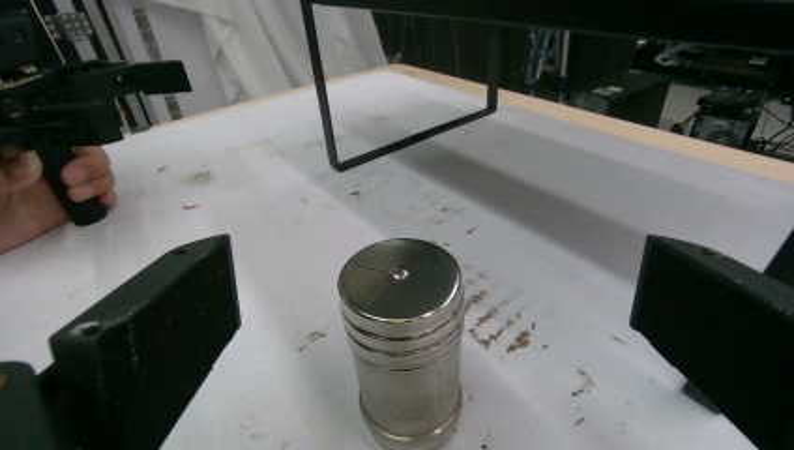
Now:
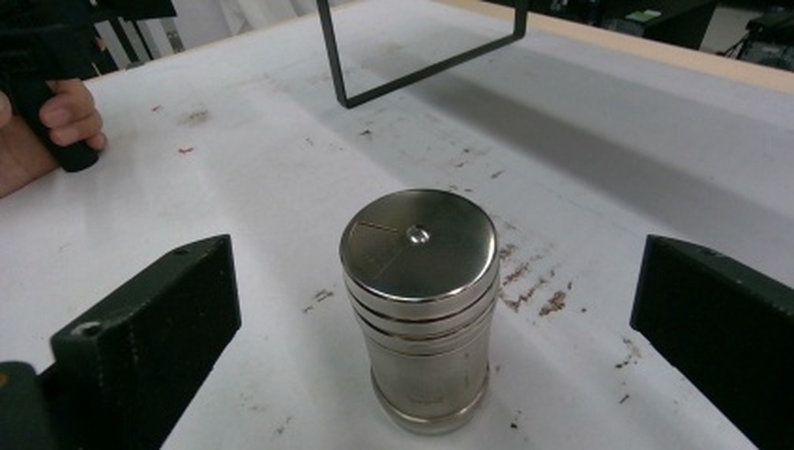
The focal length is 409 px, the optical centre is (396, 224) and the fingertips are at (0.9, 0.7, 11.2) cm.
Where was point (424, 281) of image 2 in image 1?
[404, 307]
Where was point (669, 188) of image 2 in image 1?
[619, 243]
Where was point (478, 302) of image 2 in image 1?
[446, 325]
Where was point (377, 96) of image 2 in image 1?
[365, 161]
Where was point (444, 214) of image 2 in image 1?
[420, 257]
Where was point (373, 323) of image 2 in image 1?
[363, 343]
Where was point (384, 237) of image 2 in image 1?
[373, 274]
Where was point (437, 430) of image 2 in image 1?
[417, 448]
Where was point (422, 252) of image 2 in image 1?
[402, 285]
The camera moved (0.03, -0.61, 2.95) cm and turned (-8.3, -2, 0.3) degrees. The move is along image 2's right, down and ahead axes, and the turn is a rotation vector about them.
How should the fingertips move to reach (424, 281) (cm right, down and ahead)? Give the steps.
Same point in image 1: (404, 307)
Lens distortion: small
With the camera's turn undone = (404, 307) rotated by (8.3, 2, -0.3) degrees = (418, 247)
Parallax in y = 247 − 281 = -34 px
Pixels from centre = 247 − 224 = 23 px
Depth = (focal length × move down − pixels from centre × move ahead) ÷ parallax = (409 × (-0.61) − 23 × 2.95) ÷ (-34) = (-249.49 − 67.85) ÷ (-34) = -317.34 ÷ (-34) = 9.3 cm
Right of the camera = (x − centre x) × depth ÷ focal length = (424 − 396) × 9.3 ÷ 409 = 0.6 cm
Down from the camera = (y − centre y) × depth ÷ focal length = (281 − 224) × 9.3 ÷ 409 = 1.3 cm
Offset = (right, down, depth) − fingertips = (0.6, 1.3, 9.3) − (0.9, 0.7, 11.2) = (-0.3, 0.6, -1.9) cm
Between the fingers? yes
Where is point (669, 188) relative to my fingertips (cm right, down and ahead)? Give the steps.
Same point in image 1: (619, 243)
Lens distortion: small
With the camera's turn undone = (619, 243) rotated by (8.3, 2, -0.3) degrees = (639, 182)
Parallax in x = 639 − 669 = -30 px
Pixels from centre = 639 − 396 = 243 px
Depth = (focal length × move right − pixels from centre × move ahead) ÷ parallax = (409 × 0.03 − 243 × 2.95) ÷ (-30) = (12.27 − 716.85) ÷ (-30) = -704.58 ÷ (-30) = 23.5 cm
Right of the camera ≈ 15.9 cm
Down from the camera ≈ -2.1 cm
Offset = (right, down, depth) − fingertips = (15.9, -2.1, 23.5) − (0.9, 0.7, 11.2) = (15.0, -2.8, 12.3) cm
Between the fingers? no
